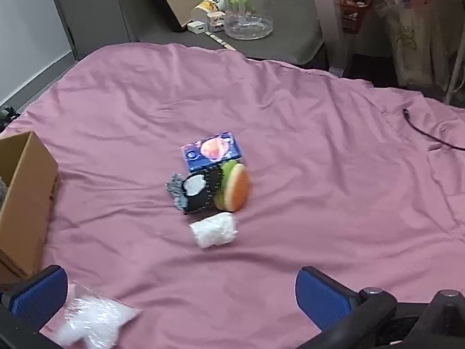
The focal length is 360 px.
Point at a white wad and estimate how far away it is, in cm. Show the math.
Location: (214, 231)
Endpoints: (193, 237), (236, 224)
Size in pixels = sqrt((236 - 193)**2 + (237 - 224)**2) = 45 px
Actual size ~ 4.6 cm
Distance from the camera = focal length * actual size / size in pixels = 360 * 4.6 / 45 = 36.8 cm
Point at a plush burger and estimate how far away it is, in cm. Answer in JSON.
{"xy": [232, 186], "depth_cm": 40.1}
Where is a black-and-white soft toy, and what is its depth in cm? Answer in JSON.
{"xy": [195, 192], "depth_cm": 40.8}
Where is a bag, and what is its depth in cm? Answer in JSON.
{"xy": [96, 322], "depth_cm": 33.0}
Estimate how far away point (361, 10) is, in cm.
66.4
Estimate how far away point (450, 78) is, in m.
0.693
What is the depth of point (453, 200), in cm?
35.2
